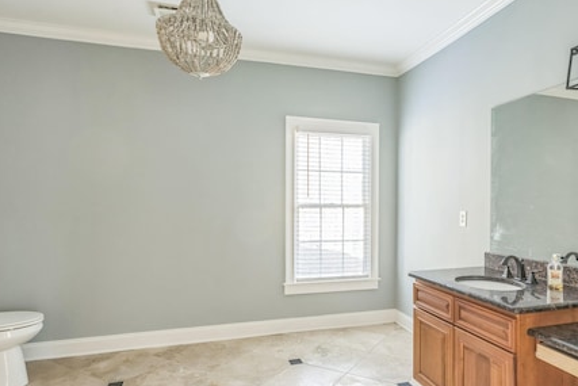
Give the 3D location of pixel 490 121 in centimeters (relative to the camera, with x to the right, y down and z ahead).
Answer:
(143, -50, 263)

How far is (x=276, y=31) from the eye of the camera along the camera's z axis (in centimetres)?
338

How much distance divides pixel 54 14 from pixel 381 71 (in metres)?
2.80

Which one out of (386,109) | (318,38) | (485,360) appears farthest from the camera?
(386,109)

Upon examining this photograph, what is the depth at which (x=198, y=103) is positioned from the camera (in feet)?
12.3

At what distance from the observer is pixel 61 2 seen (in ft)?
10.2

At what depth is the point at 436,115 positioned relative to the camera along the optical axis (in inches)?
132

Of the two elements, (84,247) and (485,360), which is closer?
(485,360)

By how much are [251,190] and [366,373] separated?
6.37 ft

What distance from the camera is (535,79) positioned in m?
2.26

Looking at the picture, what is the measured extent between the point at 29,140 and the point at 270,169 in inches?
76.7

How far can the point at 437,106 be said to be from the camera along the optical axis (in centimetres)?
332

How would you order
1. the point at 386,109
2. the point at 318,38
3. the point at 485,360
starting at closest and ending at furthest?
the point at 485,360 → the point at 318,38 → the point at 386,109

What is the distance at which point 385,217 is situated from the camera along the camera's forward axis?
404 cm

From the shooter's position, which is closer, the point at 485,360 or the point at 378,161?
the point at 485,360

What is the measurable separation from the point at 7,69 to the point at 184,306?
238cm

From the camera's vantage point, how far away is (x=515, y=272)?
2.23m

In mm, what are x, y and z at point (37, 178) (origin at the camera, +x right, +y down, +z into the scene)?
(-2018, -104, 3504)

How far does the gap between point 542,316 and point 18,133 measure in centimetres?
393

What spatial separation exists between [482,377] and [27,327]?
9.96 ft

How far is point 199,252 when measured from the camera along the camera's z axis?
3.71 m

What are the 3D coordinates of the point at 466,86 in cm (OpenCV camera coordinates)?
(138, -82, 293)

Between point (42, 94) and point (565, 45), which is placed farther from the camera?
point (42, 94)
